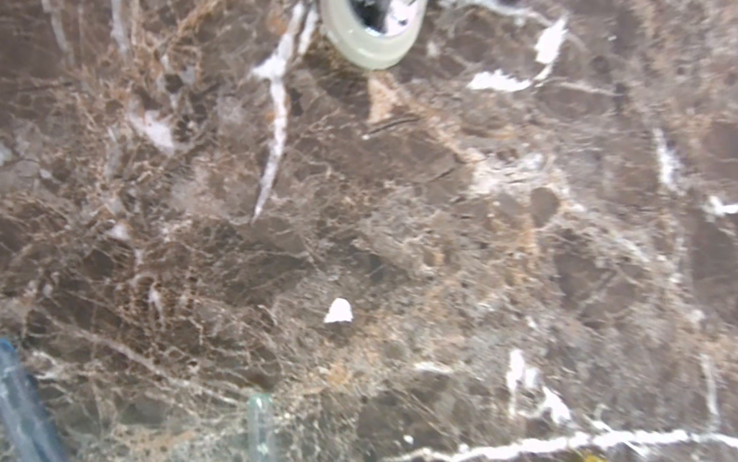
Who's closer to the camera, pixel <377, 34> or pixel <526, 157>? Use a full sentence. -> Of pixel <377, 34> and pixel <526, 157>, the shallower in depth is pixel <377, 34>.
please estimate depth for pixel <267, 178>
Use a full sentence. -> In this image, the depth of pixel <267, 178> is roughly 6.0 in.
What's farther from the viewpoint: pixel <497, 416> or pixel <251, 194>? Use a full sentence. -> Of pixel <497, 416> and pixel <251, 194>, the camera is farther from pixel <497, 416>.
